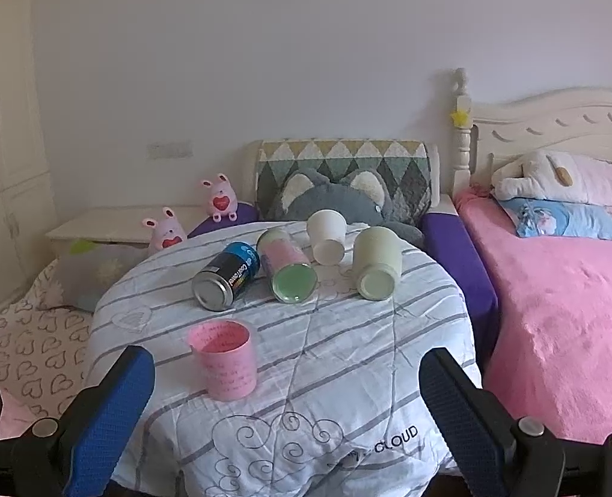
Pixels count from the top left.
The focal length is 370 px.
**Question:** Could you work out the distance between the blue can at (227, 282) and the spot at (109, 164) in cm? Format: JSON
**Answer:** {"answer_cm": 169.4}

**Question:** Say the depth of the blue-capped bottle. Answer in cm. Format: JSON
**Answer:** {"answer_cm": null}

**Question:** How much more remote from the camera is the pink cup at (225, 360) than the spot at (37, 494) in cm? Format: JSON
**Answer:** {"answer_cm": 28.2}

